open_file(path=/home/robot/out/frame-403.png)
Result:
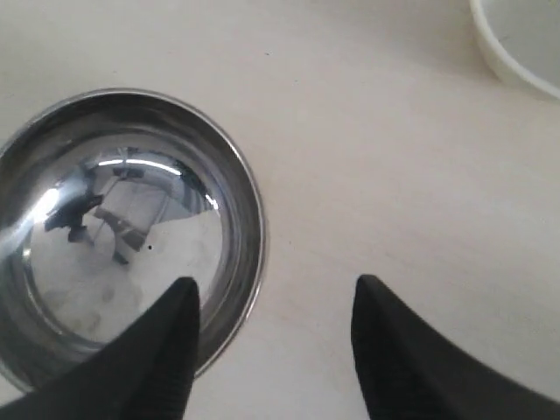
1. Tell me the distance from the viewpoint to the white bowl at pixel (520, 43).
about 0.242m
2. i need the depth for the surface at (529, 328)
about 0.217m
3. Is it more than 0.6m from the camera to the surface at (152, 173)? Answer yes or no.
no
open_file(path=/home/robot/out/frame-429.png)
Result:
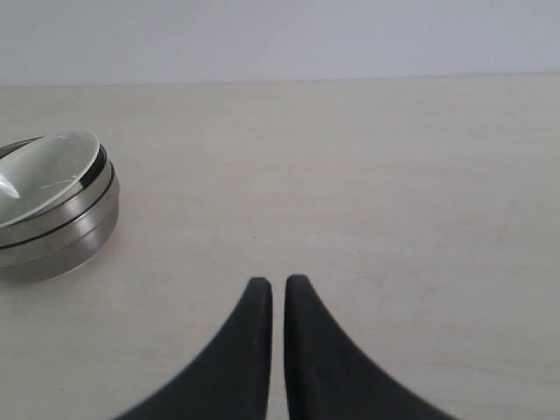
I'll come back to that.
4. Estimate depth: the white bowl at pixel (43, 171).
about 0.409m
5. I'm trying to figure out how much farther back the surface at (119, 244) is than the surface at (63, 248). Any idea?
about 0.061m
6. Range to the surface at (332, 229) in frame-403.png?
about 0.234m
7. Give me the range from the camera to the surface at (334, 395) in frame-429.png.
about 0.065m
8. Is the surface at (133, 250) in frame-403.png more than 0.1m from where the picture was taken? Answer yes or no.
yes
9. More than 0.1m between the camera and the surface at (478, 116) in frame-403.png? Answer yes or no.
yes
